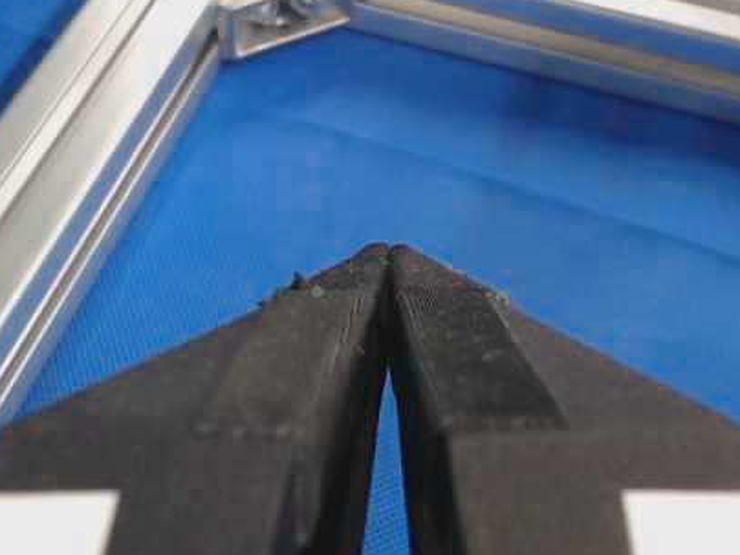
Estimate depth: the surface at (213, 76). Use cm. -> Approx. 32.1 centimeters.
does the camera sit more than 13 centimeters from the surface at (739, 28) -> Yes.
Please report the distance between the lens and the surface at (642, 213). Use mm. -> Approx. 301 millimeters.
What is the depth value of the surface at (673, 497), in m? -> Approx. 0.068 meters.
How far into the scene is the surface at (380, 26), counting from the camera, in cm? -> Approx. 33.2 centimeters.
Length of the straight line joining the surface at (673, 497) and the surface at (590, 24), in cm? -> Approx. 25.9 centimeters.
